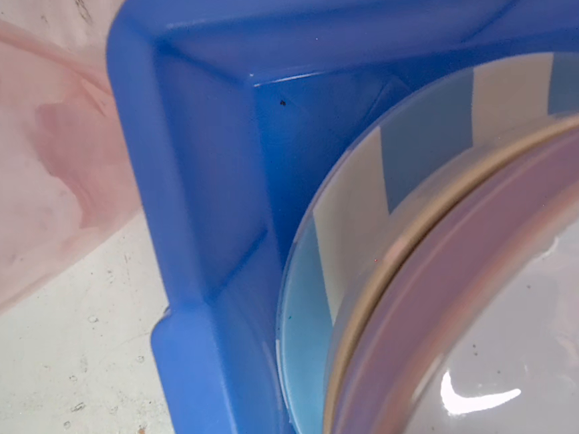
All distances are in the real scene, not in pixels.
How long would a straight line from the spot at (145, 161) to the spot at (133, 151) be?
0.3 centimetres.

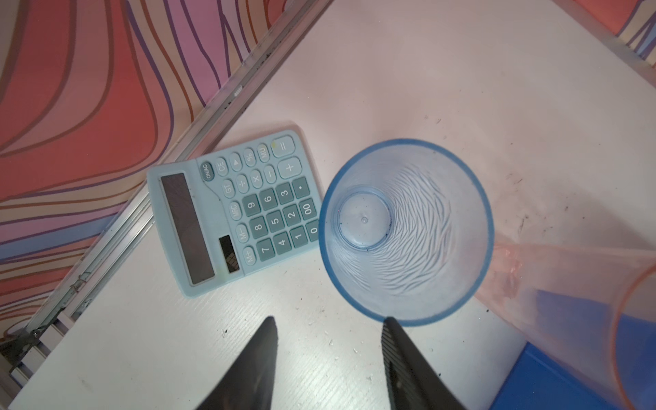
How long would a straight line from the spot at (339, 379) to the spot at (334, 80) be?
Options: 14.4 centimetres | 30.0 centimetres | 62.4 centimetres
30.0 centimetres

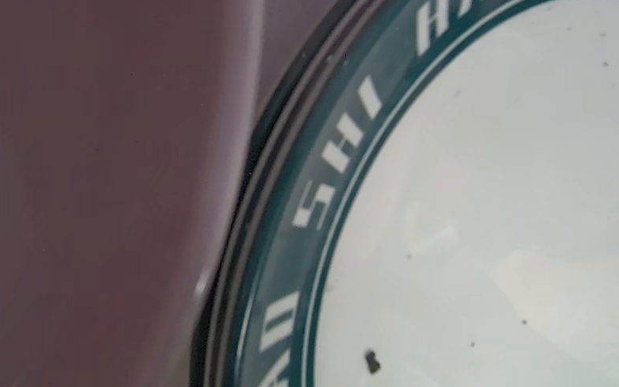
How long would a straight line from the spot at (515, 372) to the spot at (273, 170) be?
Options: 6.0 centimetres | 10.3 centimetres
10.3 centimetres

